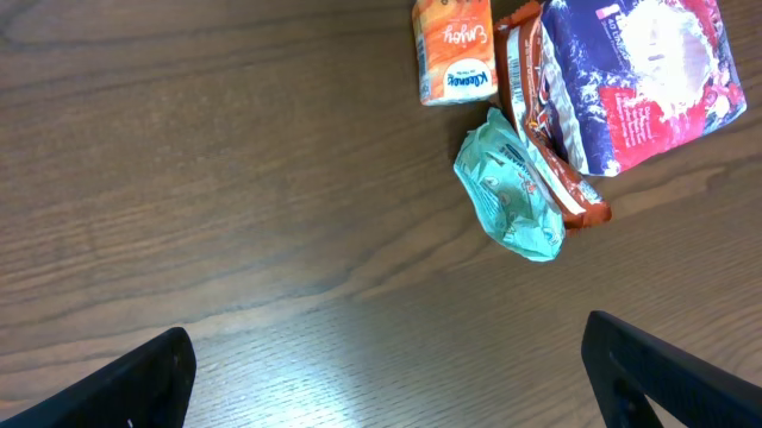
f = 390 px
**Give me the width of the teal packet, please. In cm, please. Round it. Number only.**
5

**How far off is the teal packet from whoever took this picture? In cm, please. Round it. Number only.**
28

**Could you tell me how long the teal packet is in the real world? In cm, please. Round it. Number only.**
11

